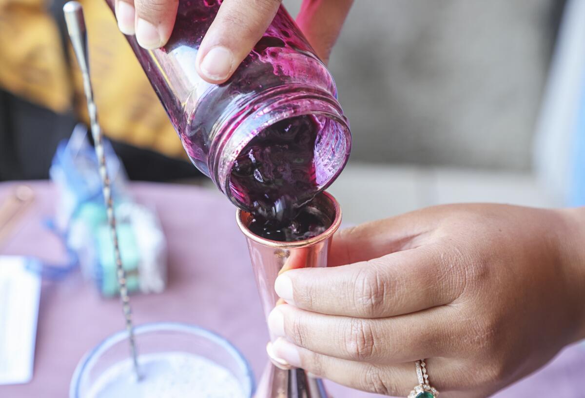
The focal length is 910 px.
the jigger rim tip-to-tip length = 0.04 metres
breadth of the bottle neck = 0.05 metres
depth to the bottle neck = 0.36 metres
